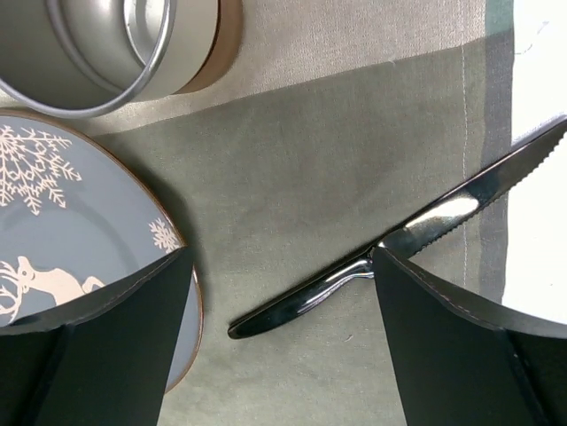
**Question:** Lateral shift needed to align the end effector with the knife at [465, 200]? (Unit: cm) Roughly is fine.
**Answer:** right 9 cm

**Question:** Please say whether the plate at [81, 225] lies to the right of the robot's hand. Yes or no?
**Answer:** no

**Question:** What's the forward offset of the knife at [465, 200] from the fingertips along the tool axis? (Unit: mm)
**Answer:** 32 mm

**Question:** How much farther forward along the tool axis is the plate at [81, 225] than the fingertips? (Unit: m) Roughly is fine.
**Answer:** 0.05 m

